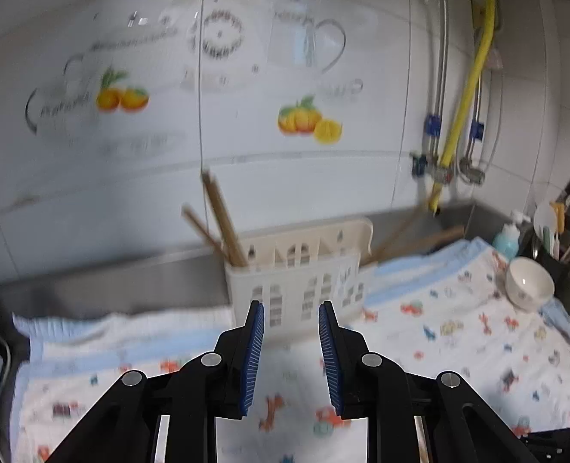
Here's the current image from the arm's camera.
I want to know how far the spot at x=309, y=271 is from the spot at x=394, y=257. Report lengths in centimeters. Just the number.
29.7
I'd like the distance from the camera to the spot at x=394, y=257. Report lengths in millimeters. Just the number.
504
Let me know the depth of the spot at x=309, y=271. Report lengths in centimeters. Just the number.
28.1
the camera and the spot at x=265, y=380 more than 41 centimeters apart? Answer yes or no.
No
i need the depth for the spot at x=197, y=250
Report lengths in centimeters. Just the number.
33.6
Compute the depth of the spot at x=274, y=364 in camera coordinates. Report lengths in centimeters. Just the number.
30.9
